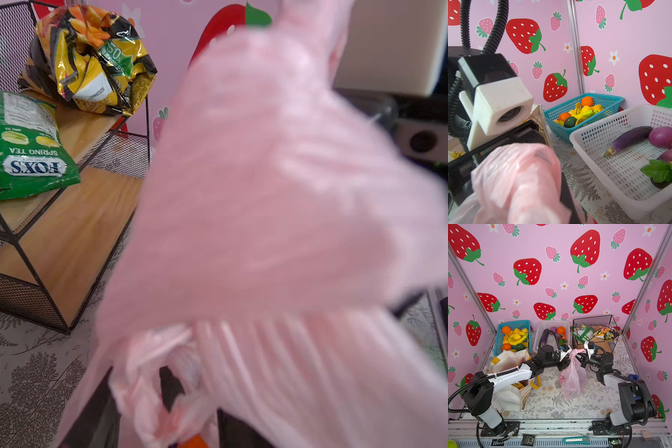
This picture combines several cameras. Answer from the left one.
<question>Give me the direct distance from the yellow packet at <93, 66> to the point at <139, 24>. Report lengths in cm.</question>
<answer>34.6cm</answer>
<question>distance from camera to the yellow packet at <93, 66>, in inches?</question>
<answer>9.1in</answer>
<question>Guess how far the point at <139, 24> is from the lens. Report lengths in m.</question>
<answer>0.490m</answer>
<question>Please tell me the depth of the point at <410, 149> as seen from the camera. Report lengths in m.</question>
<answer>0.092m</answer>
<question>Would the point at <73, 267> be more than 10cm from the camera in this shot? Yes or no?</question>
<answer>yes</answer>
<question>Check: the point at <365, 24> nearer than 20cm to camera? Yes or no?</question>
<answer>yes</answer>
